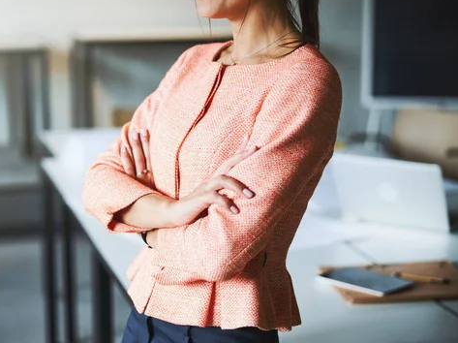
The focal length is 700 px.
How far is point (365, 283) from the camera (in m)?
1.323
